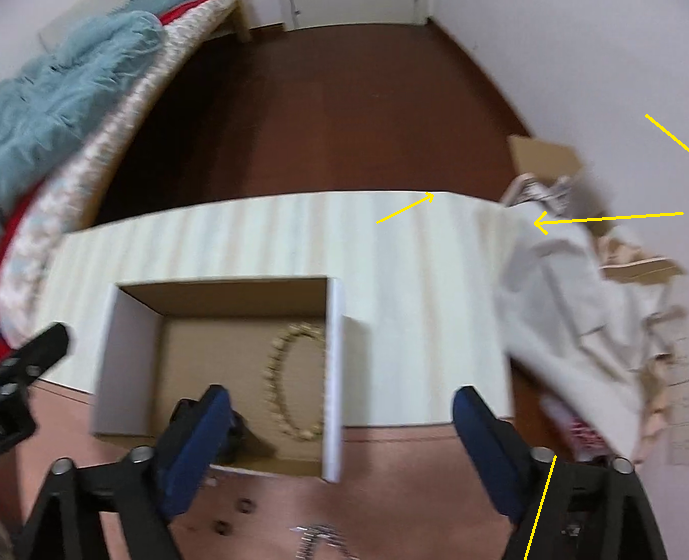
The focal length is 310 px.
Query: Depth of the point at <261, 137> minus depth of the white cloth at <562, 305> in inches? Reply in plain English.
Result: Roughly 21.0 inches farther from the camera.
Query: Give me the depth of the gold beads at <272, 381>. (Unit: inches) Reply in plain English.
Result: Roughly 9.1 inches from the viewpoint.
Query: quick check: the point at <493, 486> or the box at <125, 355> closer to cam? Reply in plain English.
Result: the point at <493, 486>
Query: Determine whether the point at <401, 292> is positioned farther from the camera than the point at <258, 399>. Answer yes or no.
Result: yes
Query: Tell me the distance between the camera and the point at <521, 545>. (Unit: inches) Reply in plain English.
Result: 1.5 inches or so.
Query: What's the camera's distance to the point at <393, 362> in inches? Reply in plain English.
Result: Looks like 9.3 inches.
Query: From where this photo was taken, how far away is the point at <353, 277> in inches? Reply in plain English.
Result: Estimated at 10.6 inches.
